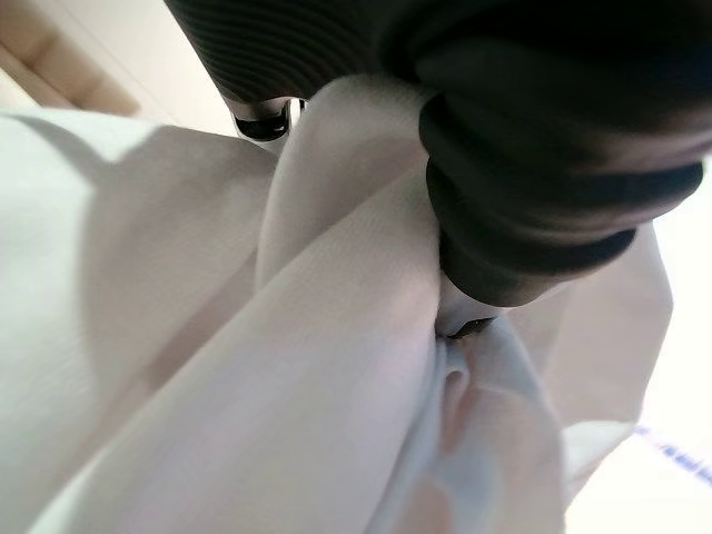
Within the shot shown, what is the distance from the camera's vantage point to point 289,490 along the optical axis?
97 mm

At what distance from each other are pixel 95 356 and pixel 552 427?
0.11 metres

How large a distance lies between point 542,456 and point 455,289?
46mm

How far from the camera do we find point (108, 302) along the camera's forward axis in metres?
0.10

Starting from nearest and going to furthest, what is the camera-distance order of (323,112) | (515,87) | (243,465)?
(515,87), (323,112), (243,465)

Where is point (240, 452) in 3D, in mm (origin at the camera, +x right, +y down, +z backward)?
(-34, 46, -97)

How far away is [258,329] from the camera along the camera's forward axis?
0.11m

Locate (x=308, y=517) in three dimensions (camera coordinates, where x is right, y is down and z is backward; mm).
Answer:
(-16, 66, -99)

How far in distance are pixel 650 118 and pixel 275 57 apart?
67 millimetres

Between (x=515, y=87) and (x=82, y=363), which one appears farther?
(x=82, y=363)

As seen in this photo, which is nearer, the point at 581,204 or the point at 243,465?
the point at 581,204

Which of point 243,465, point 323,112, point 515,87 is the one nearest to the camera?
point 515,87

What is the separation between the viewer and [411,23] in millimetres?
72

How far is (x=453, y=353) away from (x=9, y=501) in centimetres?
9.4

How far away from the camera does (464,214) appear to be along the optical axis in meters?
0.07

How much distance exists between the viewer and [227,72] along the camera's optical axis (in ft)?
0.27

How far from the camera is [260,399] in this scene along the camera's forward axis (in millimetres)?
103

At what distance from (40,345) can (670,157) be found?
141 millimetres

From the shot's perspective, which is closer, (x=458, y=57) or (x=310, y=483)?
(x=458, y=57)

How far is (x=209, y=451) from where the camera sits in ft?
0.31

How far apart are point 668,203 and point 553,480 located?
7.4cm

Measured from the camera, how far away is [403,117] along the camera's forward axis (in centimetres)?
6.6

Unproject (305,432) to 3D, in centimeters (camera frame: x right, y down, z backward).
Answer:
(-1.7, 4.3, -10.4)
